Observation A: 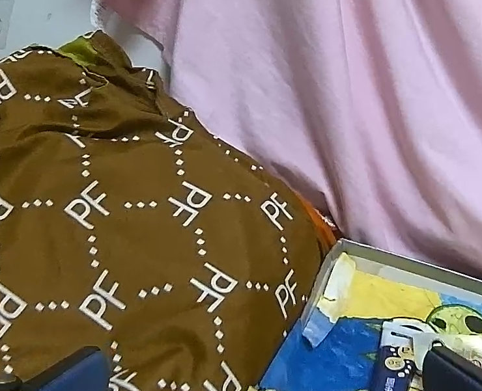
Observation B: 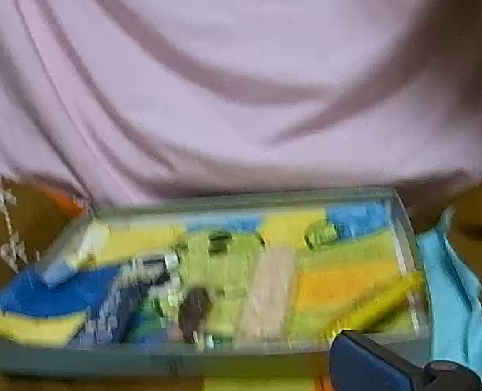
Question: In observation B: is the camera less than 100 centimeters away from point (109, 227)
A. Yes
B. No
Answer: A

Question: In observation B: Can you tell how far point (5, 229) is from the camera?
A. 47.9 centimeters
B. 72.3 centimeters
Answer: A

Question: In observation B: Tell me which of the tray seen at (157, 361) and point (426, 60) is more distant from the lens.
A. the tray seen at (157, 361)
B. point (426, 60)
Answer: B

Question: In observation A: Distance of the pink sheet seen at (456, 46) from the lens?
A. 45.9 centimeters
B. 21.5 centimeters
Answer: A

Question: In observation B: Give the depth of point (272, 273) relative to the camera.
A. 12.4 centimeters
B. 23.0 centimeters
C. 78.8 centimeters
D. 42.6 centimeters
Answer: D

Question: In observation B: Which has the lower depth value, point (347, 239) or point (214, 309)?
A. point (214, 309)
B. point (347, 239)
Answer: A

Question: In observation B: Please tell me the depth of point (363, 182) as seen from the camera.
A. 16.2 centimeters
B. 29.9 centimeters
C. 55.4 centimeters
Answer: C

